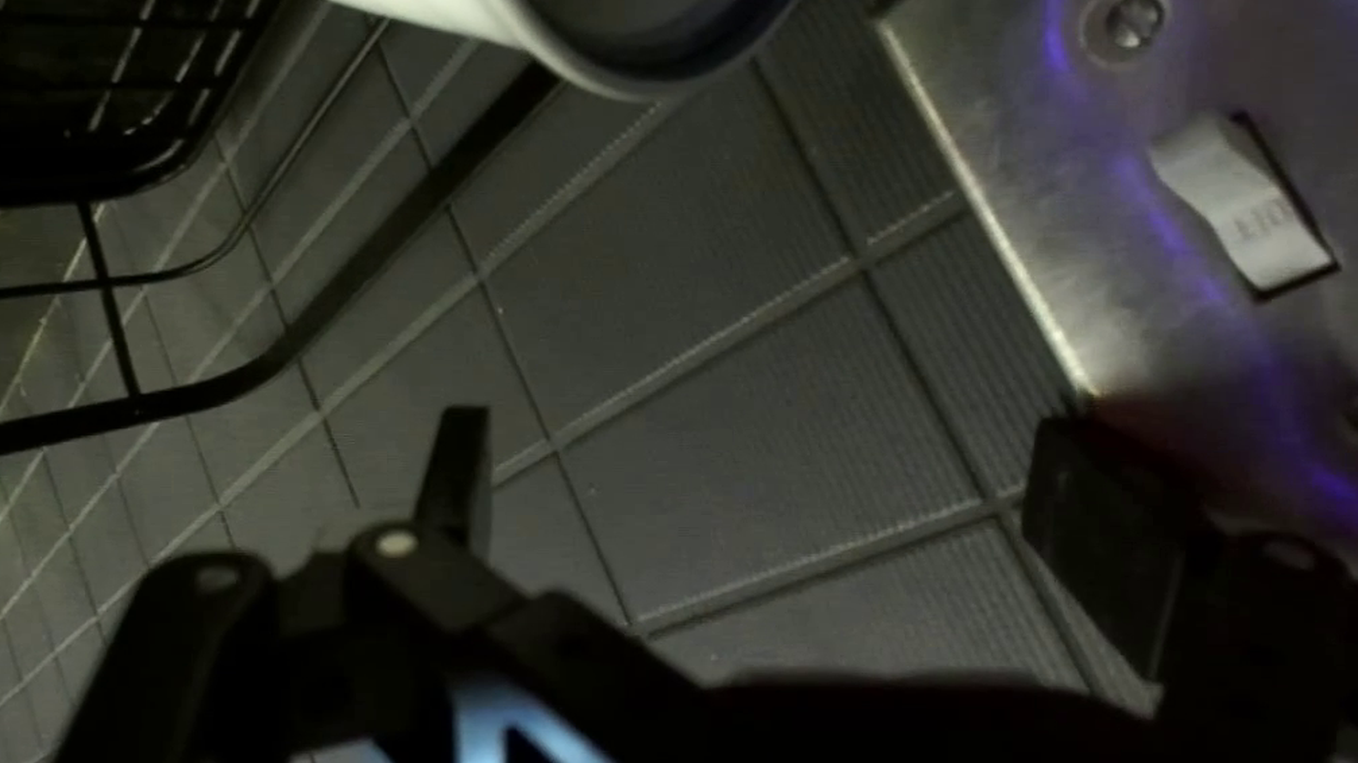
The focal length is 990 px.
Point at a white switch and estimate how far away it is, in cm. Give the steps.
Location: (1242, 202)
Opposite edges: (1187, 126), (1293, 285)
Size in pixels = sqrt((1293 - 1187)^2 + (285 - 126)^2) = 191 px
Real size: about 2.5 cm
Distance from the camera = focal length * real size / size in pixels = 990 * 2.5 / 191 = 13.0 cm
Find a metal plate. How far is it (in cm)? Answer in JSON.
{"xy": [1079, 169], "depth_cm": 14.7}
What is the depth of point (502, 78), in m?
0.24
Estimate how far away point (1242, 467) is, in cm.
13.9
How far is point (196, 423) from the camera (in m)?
0.40
